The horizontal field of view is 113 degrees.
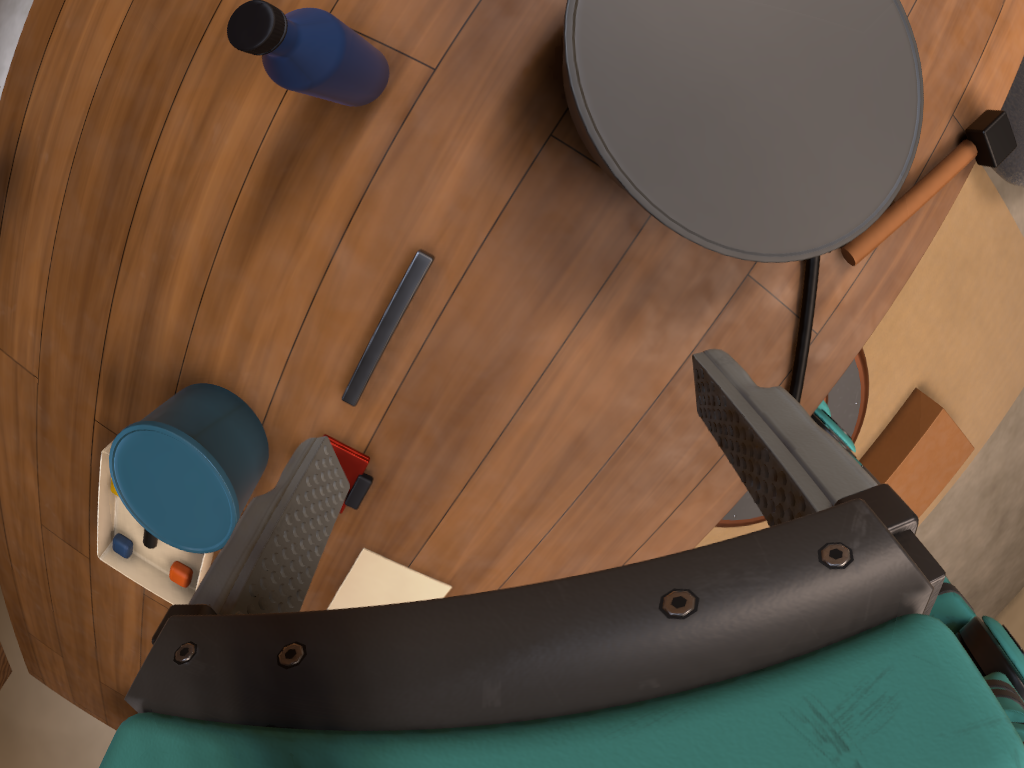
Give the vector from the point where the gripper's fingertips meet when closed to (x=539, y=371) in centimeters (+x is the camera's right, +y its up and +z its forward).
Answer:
(2.8, 2.5, 37.5)

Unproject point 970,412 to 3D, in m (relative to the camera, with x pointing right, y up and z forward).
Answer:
(1.856, -0.115, 1.531)

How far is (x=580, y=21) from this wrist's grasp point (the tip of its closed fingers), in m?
0.286

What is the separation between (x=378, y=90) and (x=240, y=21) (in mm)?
204

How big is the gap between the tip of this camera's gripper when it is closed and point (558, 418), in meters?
0.402

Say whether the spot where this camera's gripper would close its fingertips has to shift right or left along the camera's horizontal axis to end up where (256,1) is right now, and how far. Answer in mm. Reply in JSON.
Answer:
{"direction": "left", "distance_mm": 133}

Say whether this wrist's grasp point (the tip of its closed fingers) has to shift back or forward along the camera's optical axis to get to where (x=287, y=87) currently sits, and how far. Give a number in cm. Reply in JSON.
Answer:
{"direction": "forward", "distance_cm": 12.9}

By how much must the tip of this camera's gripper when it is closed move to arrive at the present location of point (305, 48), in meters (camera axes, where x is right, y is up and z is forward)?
(-0.123, 0.213, 0.098)

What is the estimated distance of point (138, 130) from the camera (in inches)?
15.93

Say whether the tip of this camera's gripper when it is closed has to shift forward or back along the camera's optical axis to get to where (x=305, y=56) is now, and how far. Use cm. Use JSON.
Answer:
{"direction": "forward", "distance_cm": 10.3}

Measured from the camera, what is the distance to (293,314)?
0.497 m

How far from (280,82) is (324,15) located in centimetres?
5.2

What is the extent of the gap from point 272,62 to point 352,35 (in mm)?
69

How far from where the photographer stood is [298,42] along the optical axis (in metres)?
0.243

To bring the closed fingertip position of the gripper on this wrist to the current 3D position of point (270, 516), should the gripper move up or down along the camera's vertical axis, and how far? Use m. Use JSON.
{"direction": "down", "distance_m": 0.021}

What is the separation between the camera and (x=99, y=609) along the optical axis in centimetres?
72.7

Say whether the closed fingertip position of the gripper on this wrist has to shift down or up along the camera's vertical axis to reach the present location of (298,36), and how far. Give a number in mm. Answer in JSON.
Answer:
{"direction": "up", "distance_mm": 216}

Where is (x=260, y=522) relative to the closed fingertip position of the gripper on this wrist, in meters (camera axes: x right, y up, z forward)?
(-0.061, -0.022, -0.038)

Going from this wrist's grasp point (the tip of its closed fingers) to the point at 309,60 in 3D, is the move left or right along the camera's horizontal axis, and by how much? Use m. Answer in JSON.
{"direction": "left", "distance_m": 0.124}

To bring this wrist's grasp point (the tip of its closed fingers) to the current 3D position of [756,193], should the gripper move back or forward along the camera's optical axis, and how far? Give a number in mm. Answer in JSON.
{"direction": "forward", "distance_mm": 178}
